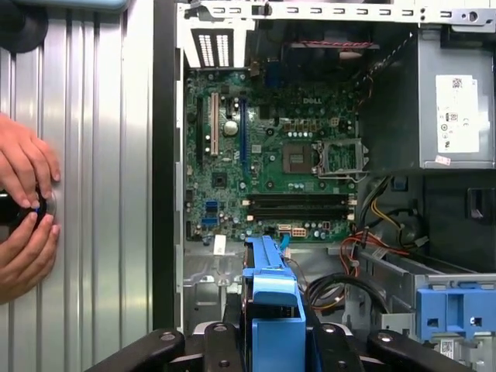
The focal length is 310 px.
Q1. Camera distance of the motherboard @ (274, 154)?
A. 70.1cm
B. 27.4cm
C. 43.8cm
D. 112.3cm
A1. C.

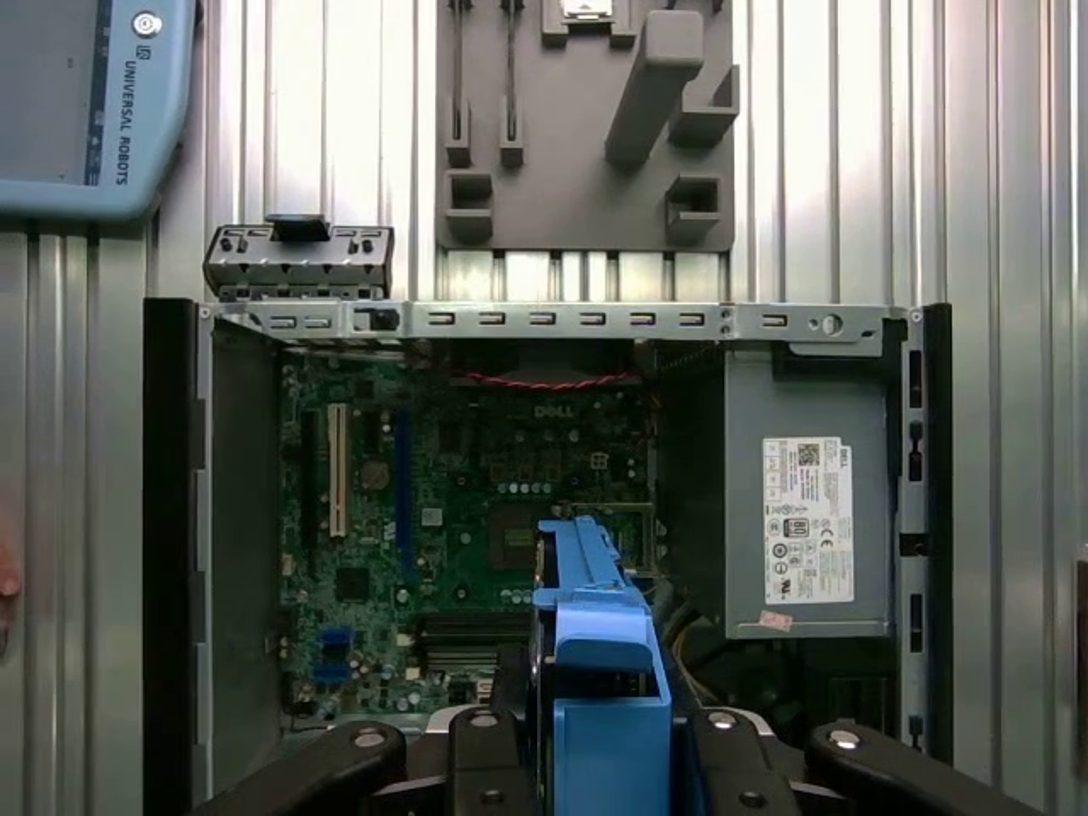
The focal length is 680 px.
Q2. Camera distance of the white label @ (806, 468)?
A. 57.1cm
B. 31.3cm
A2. B.

